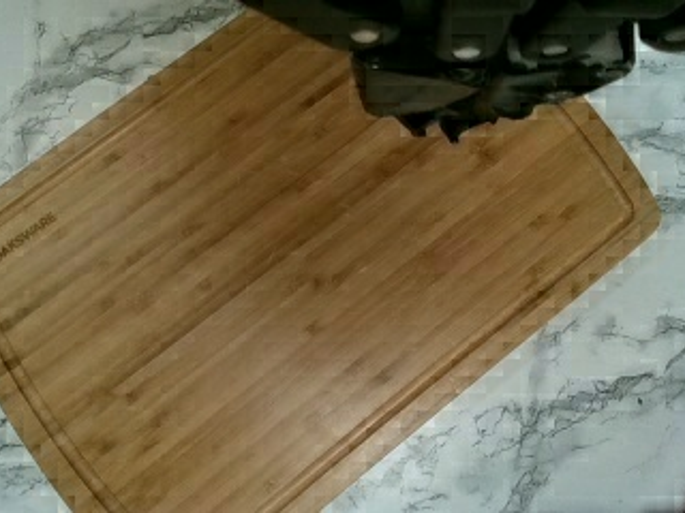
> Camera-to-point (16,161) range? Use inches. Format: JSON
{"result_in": 18.1}
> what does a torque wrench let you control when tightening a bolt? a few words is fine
how tight it gets
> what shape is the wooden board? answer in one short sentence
it's a rectangle with rounded corners.
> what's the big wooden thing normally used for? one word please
chopping
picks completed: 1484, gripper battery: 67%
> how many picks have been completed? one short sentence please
1484 picks have been completed.
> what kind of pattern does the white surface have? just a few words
grey marble veins
